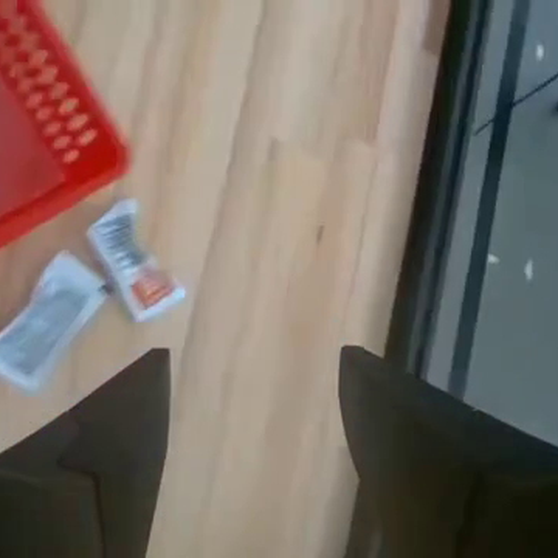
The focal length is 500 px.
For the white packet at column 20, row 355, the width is 26 mm.
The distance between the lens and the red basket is 234 mm.
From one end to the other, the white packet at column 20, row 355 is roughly 62 mm.
